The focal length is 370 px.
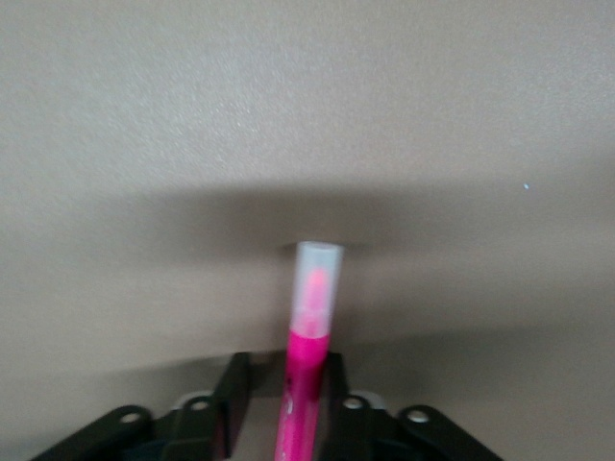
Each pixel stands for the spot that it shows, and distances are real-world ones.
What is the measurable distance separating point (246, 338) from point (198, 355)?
0.021 m

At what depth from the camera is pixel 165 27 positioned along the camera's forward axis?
13.0cm

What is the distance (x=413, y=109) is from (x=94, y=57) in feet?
0.385

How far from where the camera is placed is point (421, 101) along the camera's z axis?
0.141 m

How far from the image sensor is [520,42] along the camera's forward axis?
140 mm

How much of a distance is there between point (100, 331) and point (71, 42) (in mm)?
108

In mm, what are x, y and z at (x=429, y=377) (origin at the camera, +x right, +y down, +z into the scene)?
(52, 63, 163)

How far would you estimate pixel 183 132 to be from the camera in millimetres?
137

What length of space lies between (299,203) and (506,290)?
0.316 feet

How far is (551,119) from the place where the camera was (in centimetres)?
14.6

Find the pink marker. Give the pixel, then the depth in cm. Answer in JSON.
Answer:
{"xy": [309, 355], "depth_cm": 13.5}

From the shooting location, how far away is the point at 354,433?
9.7 cm

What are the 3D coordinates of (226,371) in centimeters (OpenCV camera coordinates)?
(-3.2, 5.3, 14.3)

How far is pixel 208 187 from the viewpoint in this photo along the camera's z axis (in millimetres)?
142

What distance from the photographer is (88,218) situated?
140 millimetres
